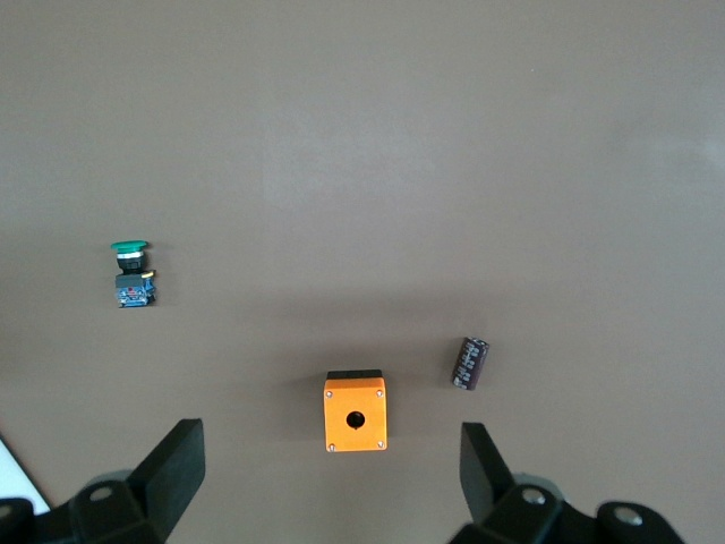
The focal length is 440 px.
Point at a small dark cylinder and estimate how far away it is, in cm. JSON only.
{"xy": [471, 362], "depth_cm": 54.8}
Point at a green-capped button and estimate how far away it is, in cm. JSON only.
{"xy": [133, 272], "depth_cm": 52.1}
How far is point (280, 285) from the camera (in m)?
0.552
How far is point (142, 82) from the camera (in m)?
0.515
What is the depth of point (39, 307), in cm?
54.9
